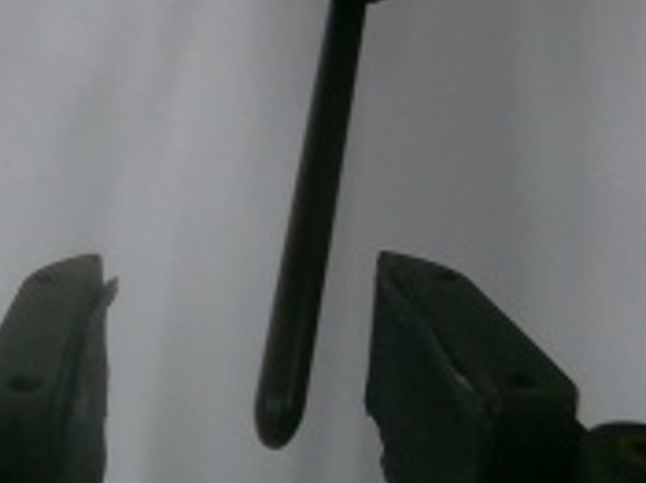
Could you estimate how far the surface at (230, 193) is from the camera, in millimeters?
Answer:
about 176 millimeters
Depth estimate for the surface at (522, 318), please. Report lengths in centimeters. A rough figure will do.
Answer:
about 18 centimeters
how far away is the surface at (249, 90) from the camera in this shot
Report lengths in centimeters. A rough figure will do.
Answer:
about 18 centimeters
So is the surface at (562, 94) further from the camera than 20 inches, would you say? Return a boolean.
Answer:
false
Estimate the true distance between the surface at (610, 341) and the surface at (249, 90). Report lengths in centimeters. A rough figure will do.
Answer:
about 10 centimeters
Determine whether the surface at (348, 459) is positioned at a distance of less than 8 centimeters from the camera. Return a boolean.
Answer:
false
